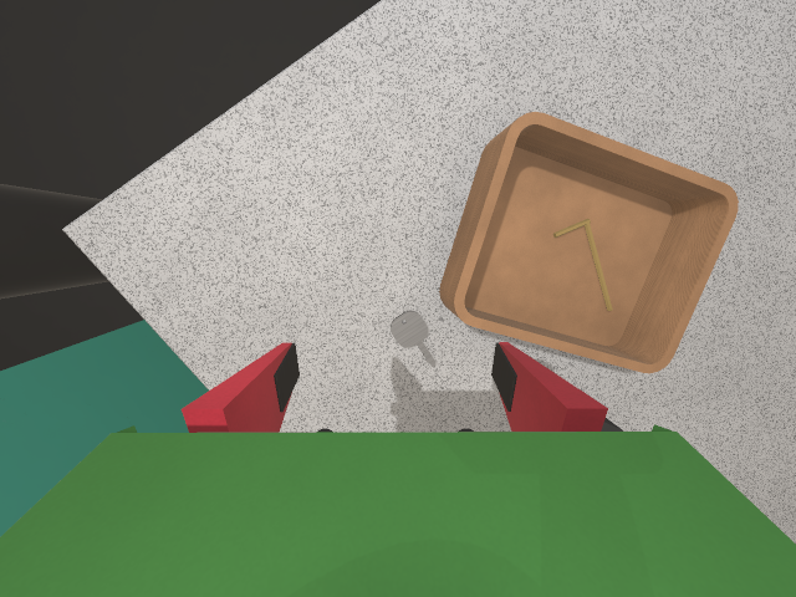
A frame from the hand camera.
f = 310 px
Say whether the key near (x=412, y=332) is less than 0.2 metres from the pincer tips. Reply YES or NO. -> YES
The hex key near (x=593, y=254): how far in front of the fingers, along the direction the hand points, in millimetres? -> approx. 136 millimetres
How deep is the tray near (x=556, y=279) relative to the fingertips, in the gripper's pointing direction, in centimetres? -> approx. 13.2 centimetres
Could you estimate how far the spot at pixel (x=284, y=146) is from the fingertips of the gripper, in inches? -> approx. 7.2 inches
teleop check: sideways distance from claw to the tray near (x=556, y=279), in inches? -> 5.3 inches right
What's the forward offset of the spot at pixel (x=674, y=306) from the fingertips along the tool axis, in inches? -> approx. 4.0 inches
